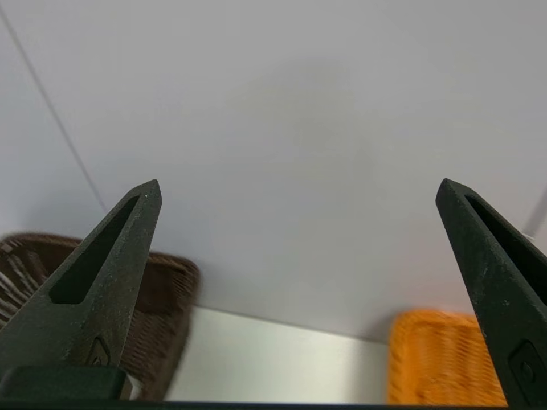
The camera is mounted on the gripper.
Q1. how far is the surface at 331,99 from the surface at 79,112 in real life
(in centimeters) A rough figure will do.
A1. 22

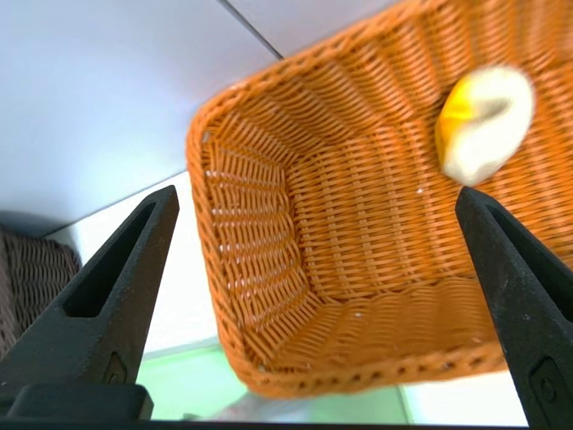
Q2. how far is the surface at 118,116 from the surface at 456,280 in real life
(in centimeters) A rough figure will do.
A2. 26

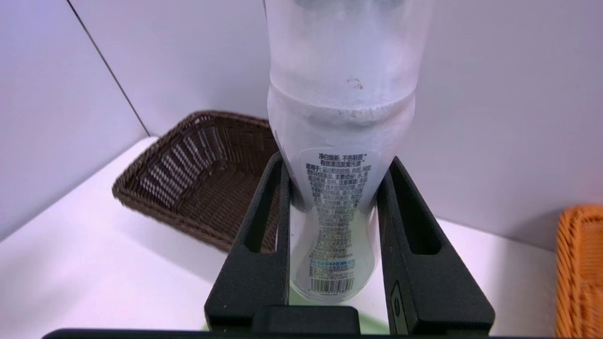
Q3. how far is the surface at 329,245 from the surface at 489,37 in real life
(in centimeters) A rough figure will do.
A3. 23

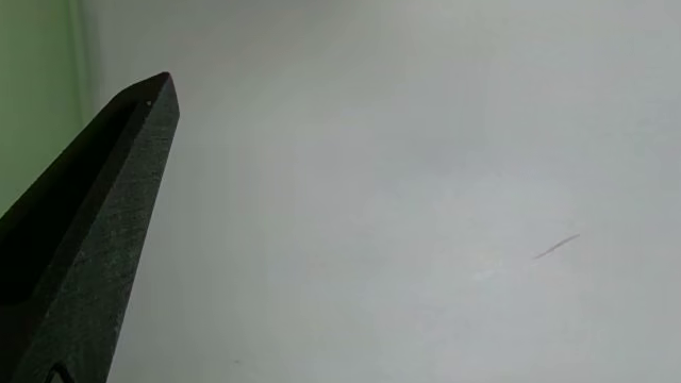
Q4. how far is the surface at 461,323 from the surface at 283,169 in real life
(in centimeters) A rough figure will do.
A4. 11

